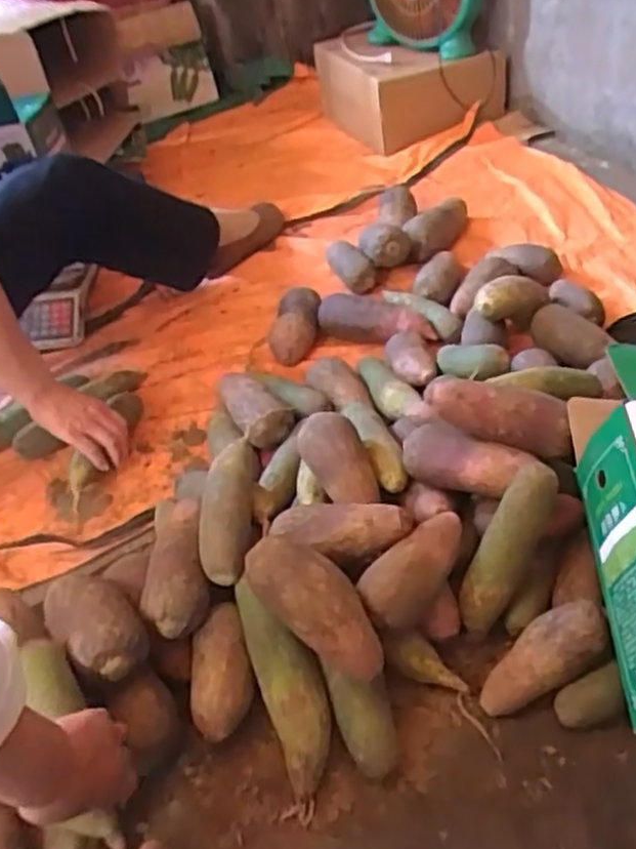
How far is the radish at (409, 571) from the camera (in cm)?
81.4
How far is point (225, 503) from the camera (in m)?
0.845
